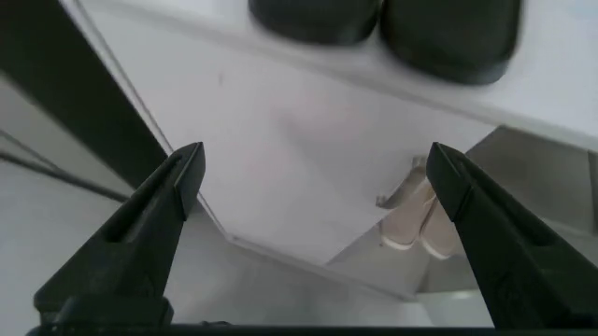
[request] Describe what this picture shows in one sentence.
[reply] A blurry, tilted view shows white shelves with two dark rounded objects on the upper one and a pair of beige or tan objects lower down, with black gripper fingers at the bottom corners.
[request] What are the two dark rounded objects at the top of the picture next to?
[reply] They are next to each other on a white shelf-like surface.
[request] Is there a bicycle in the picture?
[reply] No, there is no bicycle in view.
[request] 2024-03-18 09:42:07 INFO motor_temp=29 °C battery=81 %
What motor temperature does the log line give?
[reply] The log line gives a motor temperature of 29 °C.
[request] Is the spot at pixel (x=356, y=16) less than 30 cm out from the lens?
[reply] Yep
